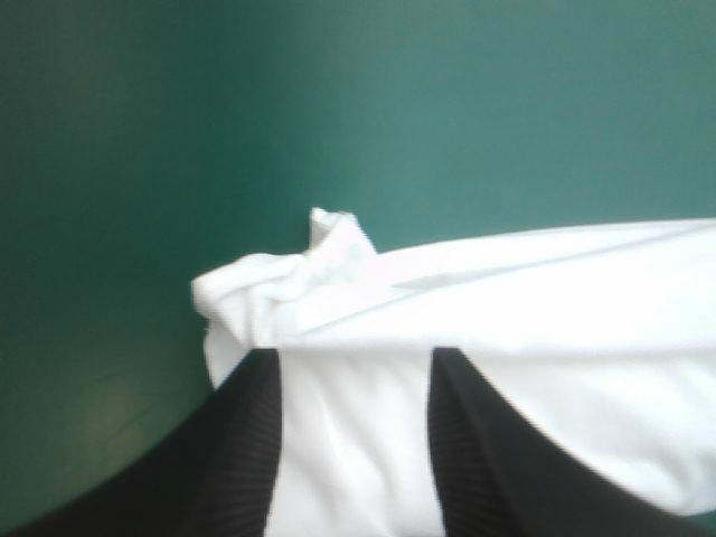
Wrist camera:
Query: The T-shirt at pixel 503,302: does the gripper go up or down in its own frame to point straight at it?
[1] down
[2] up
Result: [1]
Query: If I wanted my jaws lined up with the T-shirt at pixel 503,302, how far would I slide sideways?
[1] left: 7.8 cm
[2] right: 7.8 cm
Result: [2]
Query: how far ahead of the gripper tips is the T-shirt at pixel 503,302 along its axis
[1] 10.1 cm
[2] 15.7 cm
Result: [2]
